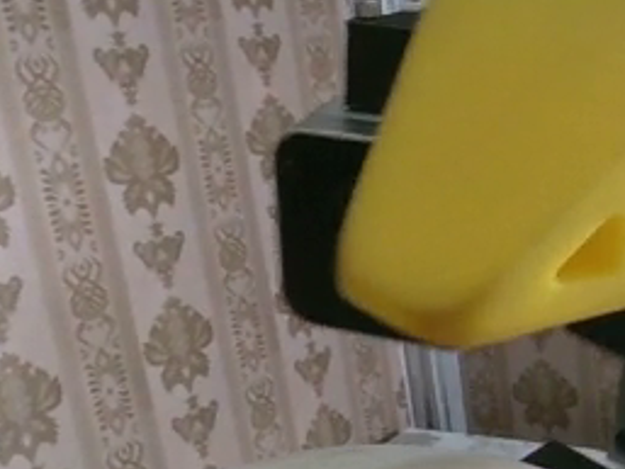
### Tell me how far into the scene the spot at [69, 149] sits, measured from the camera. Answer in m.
0.657 m

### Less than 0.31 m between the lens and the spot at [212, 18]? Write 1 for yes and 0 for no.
0

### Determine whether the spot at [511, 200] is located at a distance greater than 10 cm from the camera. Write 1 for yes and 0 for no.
0

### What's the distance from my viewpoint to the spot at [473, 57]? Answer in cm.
7.6 cm

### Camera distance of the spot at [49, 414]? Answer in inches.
24.9 in

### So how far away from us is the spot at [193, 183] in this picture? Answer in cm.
73.8 cm

